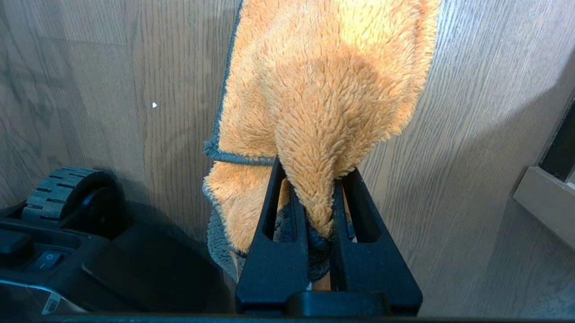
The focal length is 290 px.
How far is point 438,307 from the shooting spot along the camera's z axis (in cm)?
55.8

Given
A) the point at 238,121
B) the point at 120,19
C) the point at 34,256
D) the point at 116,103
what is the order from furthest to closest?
the point at 116,103, the point at 120,19, the point at 34,256, the point at 238,121

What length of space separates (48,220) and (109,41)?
25.9 cm

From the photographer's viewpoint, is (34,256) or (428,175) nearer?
(34,256)

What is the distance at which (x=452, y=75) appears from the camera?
15.02 inches

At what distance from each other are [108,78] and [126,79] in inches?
1.08

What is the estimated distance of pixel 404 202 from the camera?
18.35 inches

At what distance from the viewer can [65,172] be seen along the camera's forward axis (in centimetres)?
42.9

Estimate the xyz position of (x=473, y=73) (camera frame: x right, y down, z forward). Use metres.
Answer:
(0.247, -0.122, 0.380)

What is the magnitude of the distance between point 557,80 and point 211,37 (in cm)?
46.5

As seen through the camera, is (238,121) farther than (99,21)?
No

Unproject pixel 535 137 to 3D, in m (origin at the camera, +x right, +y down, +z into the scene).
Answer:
(0.358, -0.040, 0.411)

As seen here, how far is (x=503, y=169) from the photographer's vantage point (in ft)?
1.42

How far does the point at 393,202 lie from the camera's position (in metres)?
0.47

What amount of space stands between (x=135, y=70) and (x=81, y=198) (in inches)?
8.17

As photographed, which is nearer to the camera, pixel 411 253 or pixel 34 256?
pixel 34 256

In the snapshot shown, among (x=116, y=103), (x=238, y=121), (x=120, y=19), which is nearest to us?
(x=238, y=121)

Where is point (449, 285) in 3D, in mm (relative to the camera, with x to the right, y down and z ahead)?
(302, 225, 534)

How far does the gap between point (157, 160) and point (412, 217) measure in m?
0.43

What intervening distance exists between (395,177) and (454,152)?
0.09 m

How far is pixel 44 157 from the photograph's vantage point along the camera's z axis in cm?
49.2

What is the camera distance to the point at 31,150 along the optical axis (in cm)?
48.8

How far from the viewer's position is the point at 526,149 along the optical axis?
420 millimetres
